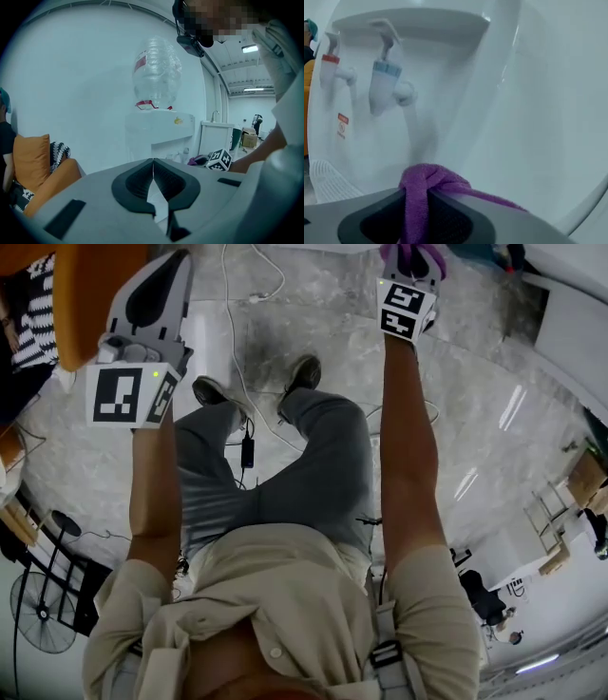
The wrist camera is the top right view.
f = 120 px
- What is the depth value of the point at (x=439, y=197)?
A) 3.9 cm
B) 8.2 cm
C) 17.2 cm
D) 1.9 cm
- B
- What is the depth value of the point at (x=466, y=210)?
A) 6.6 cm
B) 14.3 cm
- A
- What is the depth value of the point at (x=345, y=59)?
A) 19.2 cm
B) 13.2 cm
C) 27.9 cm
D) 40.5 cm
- B
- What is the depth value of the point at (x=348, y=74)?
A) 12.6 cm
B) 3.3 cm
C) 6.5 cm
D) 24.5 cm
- A
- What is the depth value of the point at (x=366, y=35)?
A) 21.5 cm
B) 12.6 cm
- B
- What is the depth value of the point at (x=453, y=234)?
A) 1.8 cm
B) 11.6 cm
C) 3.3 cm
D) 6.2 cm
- D
